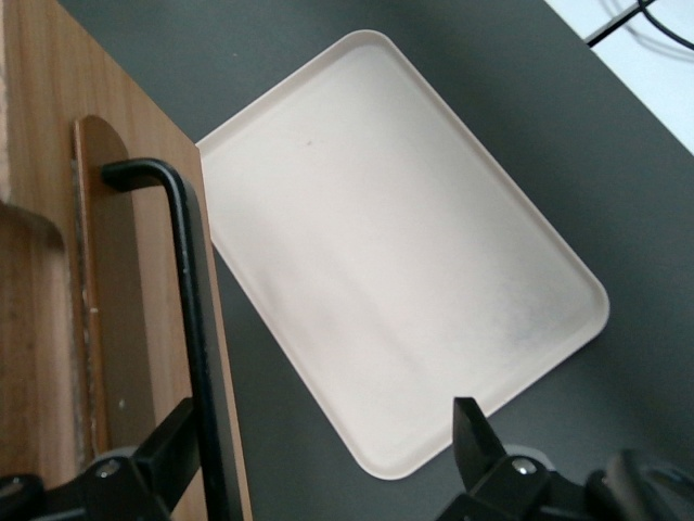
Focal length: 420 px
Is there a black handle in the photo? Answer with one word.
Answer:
Yes
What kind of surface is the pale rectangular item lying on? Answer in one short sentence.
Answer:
It is lying on a plain dark grey surface.
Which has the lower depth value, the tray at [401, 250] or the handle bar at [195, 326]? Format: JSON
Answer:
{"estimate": "handle bar"}
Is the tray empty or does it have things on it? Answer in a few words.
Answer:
It is empty.
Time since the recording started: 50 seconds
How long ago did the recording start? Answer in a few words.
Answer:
50 seconds ago
